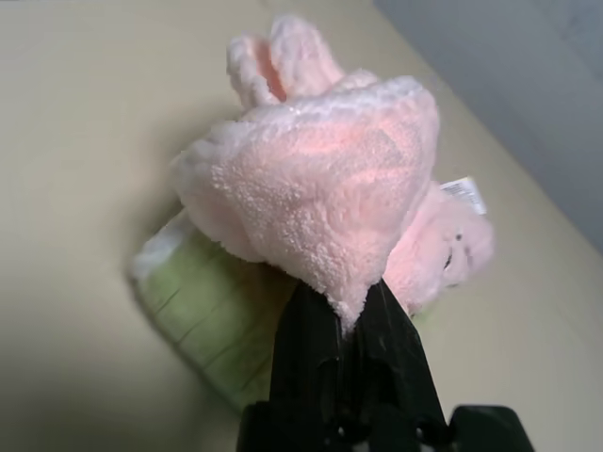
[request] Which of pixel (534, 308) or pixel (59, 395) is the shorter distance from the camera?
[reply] pixel (59, 395)
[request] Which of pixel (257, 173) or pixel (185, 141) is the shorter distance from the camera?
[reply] pixel (257, 173)
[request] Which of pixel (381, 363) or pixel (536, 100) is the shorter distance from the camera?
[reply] pixel (381, 363)
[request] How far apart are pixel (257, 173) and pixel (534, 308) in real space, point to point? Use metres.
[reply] 0.485
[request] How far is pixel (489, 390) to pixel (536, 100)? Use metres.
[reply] 0.625
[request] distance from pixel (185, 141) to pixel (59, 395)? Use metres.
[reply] 0.149
